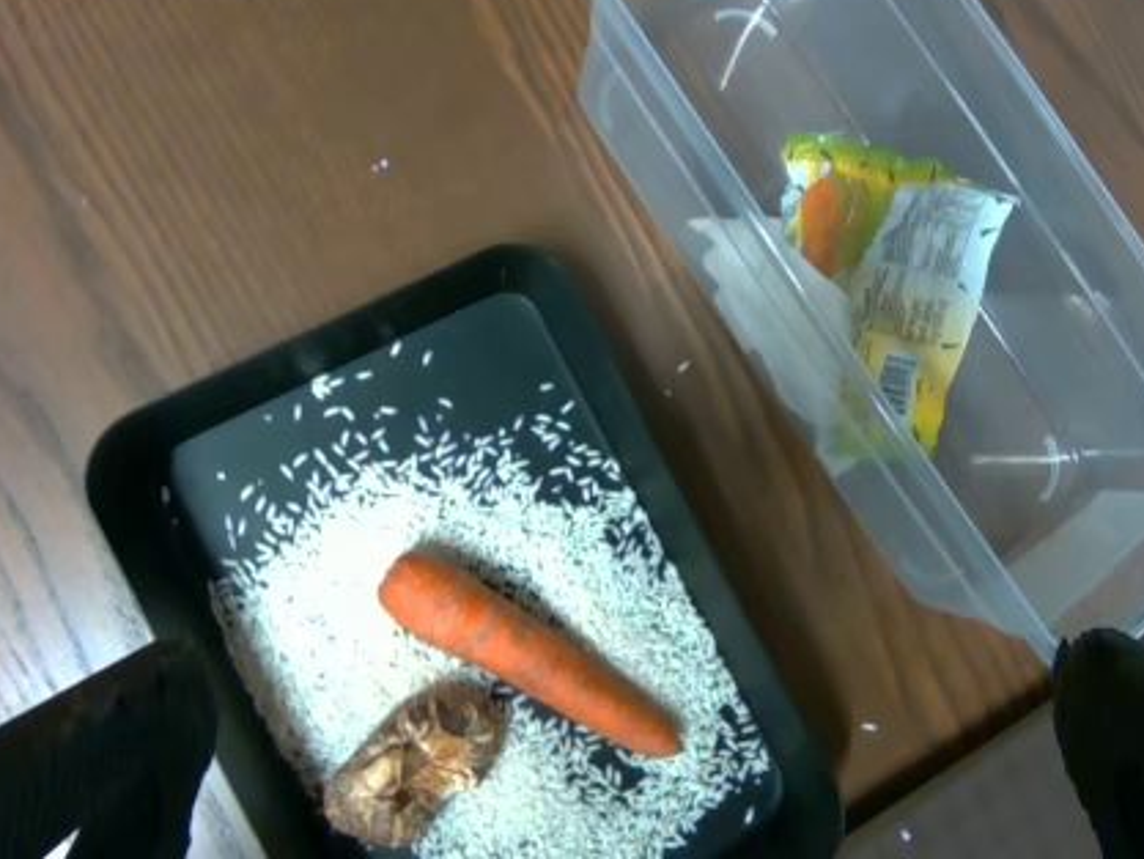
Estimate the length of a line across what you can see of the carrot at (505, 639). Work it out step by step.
Physical size ≈ 13.1 cm
Endpoints: (388, 576), (676, 731)
Size in pixels = √((676 - 388)² + (731 - 576)²) = 327 px
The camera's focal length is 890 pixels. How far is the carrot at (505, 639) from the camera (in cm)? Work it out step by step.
Depth = focal length · physical size / size in pixels = 890 · 13.1 / 327 = 35.7 cm
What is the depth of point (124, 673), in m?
0.082
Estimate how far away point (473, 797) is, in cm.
34.8
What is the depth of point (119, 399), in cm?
34.8
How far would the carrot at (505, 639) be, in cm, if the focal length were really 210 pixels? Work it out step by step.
Depth = focal length · physical size / size in pixels = 210 · 13.1 / 327 = 8.4 cm
